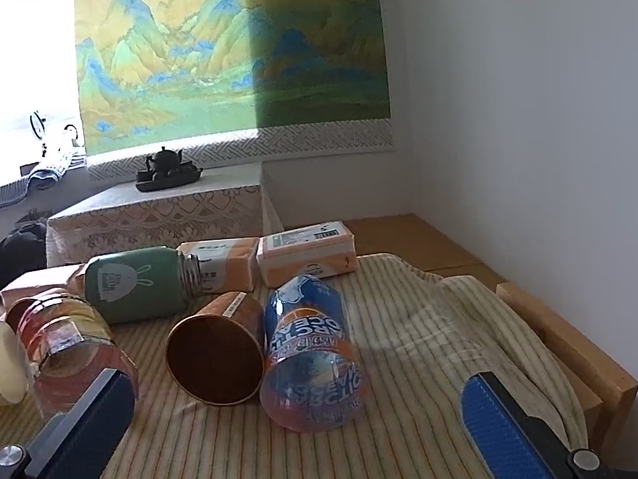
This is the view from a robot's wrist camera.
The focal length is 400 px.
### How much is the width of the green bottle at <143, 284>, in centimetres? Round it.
7

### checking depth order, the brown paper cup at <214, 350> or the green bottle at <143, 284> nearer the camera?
brown paper cup

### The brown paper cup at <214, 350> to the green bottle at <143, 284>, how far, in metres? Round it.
0.15

